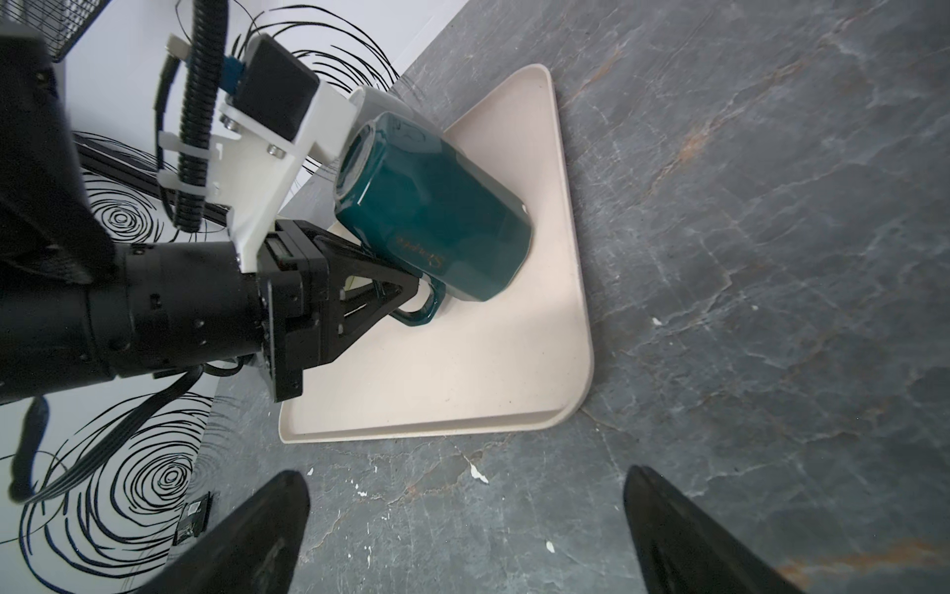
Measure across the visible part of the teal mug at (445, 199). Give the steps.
Physical size ≈ 8.5 cm
Opposite edges: (366, 245), (489, 175)
Size in pixels = √((489 − 366)² + (245 − 175)²) = 142 px
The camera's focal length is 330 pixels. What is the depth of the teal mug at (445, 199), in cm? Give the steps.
Depth = focal length × physical size ÷ size in pixels = 330 × 8.5 ÷ 142 = 19.8 cm
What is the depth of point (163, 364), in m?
0.150
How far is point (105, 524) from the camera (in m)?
0.574
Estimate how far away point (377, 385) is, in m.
0.305
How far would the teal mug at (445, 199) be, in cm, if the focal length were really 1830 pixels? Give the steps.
Depth = focal length × physical size ÷ size in pixels = 1830 × 8.5 ÷ 142 = 109.5 cm
